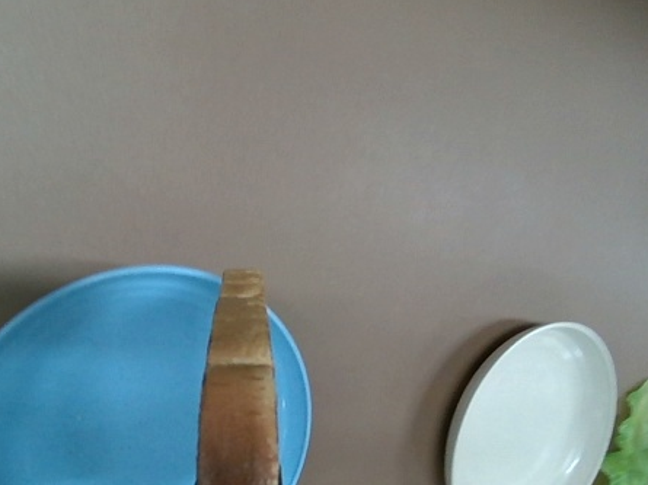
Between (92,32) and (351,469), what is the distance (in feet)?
1.057

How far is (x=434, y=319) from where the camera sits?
423 mm

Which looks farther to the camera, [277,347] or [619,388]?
[619,388]

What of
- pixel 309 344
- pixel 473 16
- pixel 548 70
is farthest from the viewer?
pixel 548 70

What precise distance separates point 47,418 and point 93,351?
4.0cm

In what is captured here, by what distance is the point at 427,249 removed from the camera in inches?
16.12

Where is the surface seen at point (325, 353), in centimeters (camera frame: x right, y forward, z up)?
(0.1, 37.2, -7.4)

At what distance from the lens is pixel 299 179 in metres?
0.345

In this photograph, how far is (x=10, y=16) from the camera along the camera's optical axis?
0.253 m

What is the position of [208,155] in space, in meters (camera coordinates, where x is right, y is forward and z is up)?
(-0.064, 0.312, 0.048)

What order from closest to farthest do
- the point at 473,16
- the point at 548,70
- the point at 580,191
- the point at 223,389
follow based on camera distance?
the point at 223,389 < the point at 473,16 < the point at 548,70 < the point at 580,191

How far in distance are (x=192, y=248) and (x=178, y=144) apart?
0.057 metres

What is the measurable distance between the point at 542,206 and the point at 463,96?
12.3cm

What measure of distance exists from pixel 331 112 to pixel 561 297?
0.281m

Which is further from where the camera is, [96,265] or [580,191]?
[580,191]

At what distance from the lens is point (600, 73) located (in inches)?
19.25

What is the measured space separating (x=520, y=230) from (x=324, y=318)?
0.624 ft

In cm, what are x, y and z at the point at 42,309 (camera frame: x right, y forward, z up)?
(-13.2, 25.2, -3.1)

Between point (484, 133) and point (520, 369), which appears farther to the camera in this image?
point (520, 369)

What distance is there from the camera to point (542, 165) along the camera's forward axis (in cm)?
46.5

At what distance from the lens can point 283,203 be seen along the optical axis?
0.341 metres

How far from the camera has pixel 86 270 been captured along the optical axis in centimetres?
28.2

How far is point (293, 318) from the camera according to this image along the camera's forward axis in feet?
1.163
